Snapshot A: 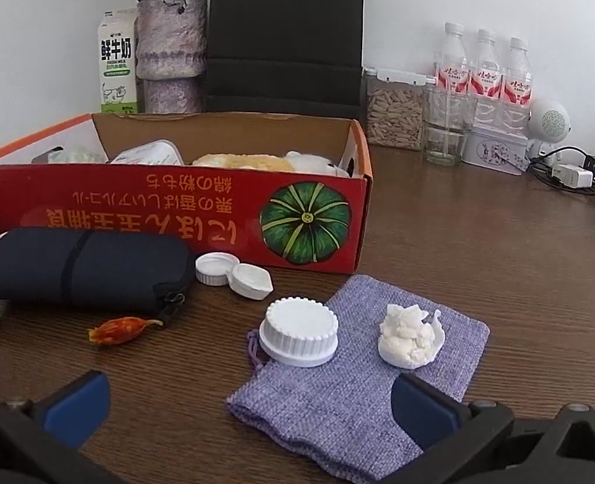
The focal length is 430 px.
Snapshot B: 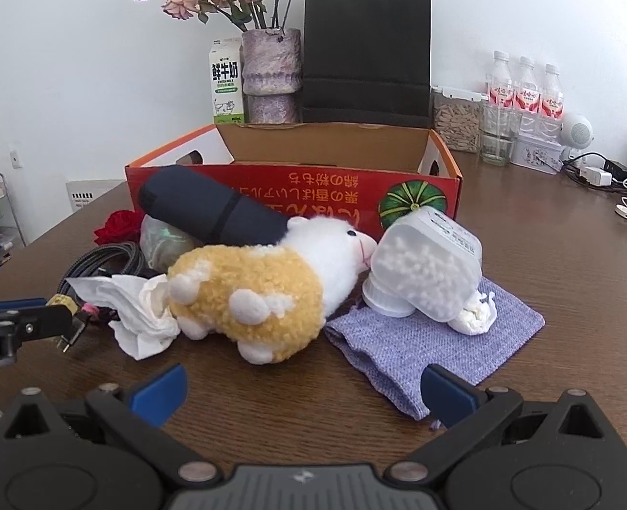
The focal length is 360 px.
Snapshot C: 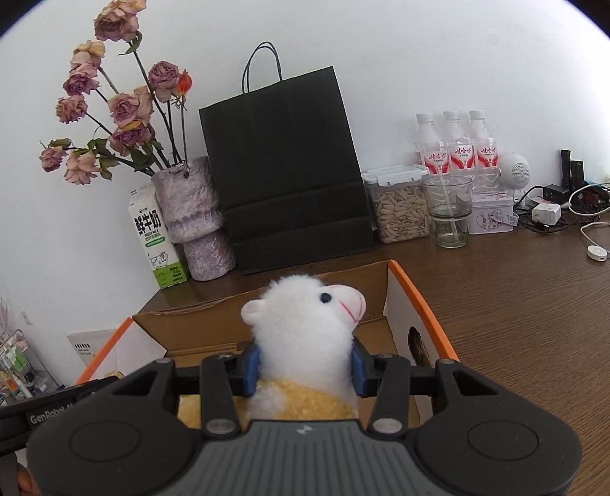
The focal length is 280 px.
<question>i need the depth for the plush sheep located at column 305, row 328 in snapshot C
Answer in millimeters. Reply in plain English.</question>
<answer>That's 121 millimeters.</answer>
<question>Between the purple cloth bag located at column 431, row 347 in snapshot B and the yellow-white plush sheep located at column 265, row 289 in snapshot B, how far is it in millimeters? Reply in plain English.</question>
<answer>107 millimeters or so.</answer>
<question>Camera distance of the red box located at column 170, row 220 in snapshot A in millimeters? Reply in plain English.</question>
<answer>Looks like 291 millimeters.</answer>
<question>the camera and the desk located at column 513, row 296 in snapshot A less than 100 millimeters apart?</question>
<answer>no</answer>
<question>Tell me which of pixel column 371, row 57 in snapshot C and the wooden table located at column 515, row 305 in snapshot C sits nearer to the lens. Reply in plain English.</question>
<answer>The wooden table located at column 515, row 305 in snapshot C is nearer.</answer>
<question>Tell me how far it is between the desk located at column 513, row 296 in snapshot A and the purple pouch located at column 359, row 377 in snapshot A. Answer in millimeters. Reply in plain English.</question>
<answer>roughly 161 millimeters</answer>
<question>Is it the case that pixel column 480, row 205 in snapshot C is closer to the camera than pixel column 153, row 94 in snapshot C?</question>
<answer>no</answer>
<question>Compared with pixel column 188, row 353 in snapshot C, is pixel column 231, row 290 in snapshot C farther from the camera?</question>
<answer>yes</answer>
